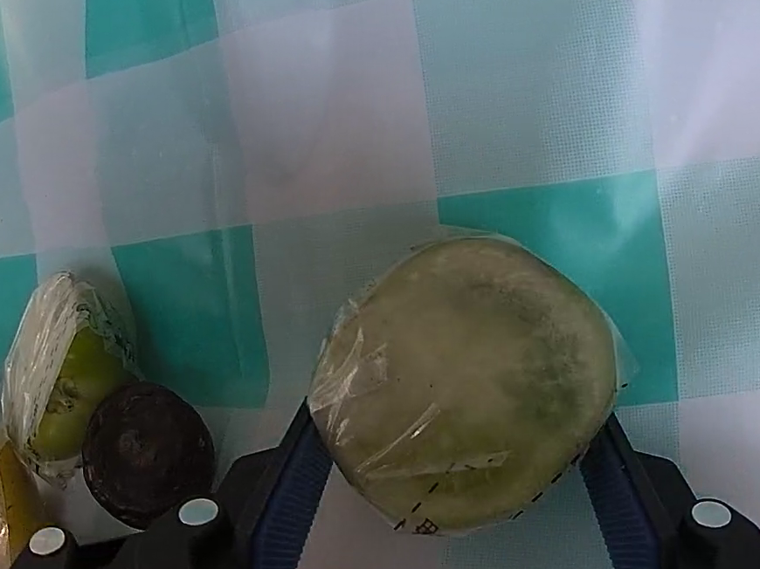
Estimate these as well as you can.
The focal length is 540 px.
**Question:** How wide does the hand have to open to take the green fruit at (467, 380)?
**Answer:** around 58 mm

**Question:** At what distance from the camera does the green fruit at (467, 380) appear?
**Answer:** around 98 mm

**Question:** At what distance from the camera does the dark wrinkled round fruit at (147, 447) appear?
**Answer:** around 120 mm

**Question:** In three-dimensional space, how far apart are the dark wrinkled round fruit at (147, 447) and the green fruit at (467, 380)?
**Answer:** around 90 mm

